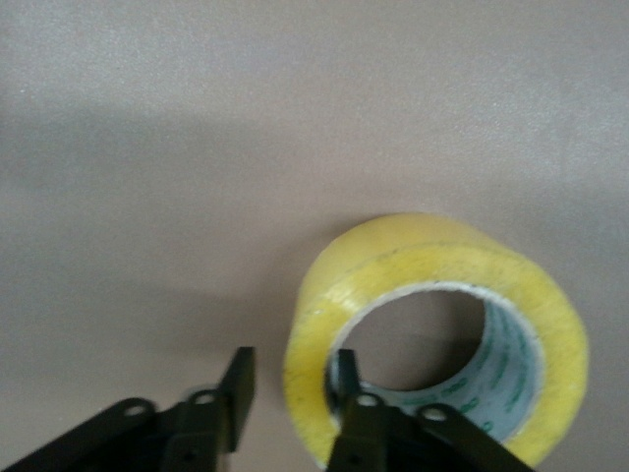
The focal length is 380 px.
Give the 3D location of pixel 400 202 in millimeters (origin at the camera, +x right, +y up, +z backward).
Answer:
(36, 17, -166)

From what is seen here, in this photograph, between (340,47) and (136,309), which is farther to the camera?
(136,309)

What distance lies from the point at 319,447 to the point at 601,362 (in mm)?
145

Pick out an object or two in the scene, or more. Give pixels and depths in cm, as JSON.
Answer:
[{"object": "tape", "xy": [432, 329], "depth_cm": 18.1}]

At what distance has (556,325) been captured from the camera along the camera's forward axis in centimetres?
13.0

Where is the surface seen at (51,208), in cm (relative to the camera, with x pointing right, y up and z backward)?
(-12.1, 1.4, -17.1)

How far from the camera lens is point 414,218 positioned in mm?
157

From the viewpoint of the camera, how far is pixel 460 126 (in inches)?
6.20

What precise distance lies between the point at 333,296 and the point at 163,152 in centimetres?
9.8

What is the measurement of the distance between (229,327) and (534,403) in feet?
0.43

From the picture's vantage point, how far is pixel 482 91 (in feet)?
0.51

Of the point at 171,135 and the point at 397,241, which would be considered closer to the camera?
the point at 397,241

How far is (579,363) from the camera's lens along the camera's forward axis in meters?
0.13

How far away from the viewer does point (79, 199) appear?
0.17 meters

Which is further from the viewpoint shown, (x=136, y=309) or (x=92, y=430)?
(x=136, y=309)

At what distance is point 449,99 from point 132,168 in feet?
0.45

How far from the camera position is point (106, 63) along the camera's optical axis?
0.15 meters

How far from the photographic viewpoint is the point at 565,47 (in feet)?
0.49
